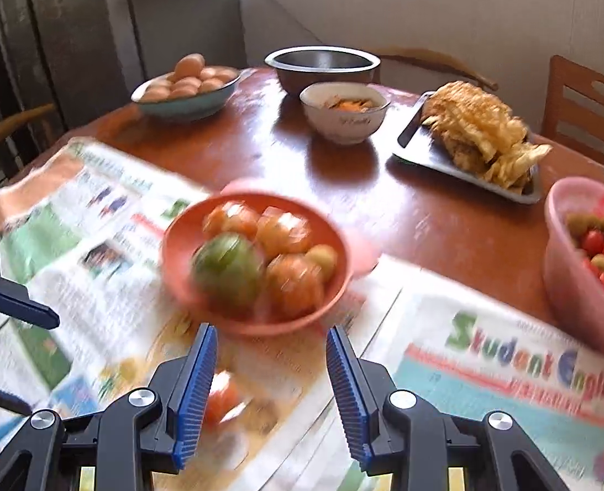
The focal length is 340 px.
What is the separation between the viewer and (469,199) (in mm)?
350

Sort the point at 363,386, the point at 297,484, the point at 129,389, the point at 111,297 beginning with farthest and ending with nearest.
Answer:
1. the point at 111,297
2. the point at 129,389
3. the point at 297,484
4. the point at 363,386

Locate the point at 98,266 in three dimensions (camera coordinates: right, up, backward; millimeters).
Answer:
(-186, -19, -271)

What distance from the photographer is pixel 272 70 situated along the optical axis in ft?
2.263

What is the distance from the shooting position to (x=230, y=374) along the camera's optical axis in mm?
209

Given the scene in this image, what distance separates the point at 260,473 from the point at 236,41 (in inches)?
54.61

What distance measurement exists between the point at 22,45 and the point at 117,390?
1.553 meters

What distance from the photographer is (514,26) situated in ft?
2.619

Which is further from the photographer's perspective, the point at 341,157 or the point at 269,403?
the point at 341,157

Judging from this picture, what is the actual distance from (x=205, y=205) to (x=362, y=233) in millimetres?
145

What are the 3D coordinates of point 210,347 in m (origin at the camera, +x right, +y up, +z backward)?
(-0.030, -0.034, -0.108)

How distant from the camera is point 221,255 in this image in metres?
0.209

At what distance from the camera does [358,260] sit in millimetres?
248

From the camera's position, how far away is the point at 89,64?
78.1cm

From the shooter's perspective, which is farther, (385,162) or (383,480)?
(385,162)

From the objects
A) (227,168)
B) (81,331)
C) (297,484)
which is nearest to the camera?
(297,484)

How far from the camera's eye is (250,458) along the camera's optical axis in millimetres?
169

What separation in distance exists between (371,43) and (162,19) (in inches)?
28.57

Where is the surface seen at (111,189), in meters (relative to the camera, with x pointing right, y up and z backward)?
(-0.227, 0.068, -0.357)

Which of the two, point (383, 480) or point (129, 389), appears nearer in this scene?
point (383, 480)

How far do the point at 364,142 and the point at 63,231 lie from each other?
389 millimetres

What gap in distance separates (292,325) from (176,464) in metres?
0.144

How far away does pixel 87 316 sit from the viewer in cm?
23.2
